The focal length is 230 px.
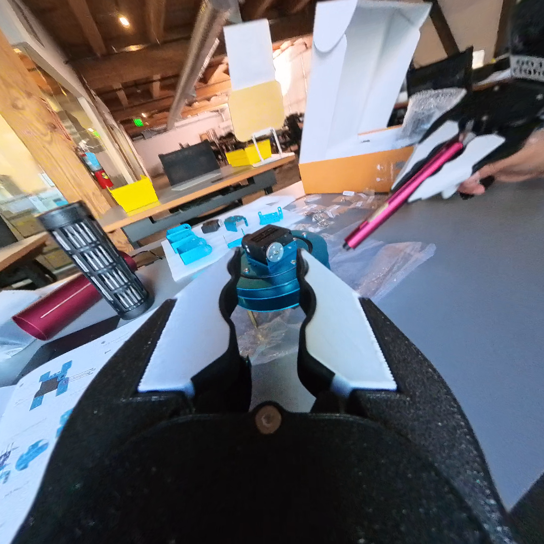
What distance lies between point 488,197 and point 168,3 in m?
6.87

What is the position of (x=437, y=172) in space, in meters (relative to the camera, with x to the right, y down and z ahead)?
(0.192, -0.116, 0.266)

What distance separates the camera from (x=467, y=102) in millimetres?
272

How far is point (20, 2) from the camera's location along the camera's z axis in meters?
3.21

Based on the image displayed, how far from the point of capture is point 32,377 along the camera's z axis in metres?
0.30

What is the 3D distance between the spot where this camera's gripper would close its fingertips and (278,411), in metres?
0.11

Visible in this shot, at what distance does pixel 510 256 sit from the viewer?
25.7cm

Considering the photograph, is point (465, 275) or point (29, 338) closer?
point (465, 275)

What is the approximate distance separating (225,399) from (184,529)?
7.06 inches

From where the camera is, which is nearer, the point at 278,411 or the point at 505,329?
the point at 278,411

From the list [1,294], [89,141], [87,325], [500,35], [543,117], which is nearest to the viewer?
[543,117]

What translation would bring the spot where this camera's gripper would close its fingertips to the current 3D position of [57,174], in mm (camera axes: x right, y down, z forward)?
(-1850, -831, 1818)

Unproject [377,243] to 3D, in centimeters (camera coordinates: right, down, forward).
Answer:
(16.4, -4.4, 35.3)

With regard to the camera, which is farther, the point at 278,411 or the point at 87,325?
the point at 87,325

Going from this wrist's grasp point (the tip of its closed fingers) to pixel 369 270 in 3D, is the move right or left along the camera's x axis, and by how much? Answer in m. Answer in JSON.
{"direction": "right", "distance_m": 0.130}

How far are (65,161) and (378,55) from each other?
8.134 ft

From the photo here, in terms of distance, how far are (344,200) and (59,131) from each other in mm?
2566

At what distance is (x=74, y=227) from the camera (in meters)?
0.29

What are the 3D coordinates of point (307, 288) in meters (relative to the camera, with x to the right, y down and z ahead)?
(0.016, 0.007, 0.104)

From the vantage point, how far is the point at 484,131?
0.26 meters

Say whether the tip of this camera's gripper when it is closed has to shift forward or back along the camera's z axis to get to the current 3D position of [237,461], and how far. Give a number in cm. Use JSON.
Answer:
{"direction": "back", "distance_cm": 10.7}

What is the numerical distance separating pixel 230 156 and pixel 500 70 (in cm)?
244.1

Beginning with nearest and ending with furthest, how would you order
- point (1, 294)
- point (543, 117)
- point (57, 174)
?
point (543, 117), point (1, 294), point (57, 174)

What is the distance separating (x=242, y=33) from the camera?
3.401 ft

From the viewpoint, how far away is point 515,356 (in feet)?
0.57

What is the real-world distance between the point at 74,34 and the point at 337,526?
24.698ft

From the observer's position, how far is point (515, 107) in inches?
9.51
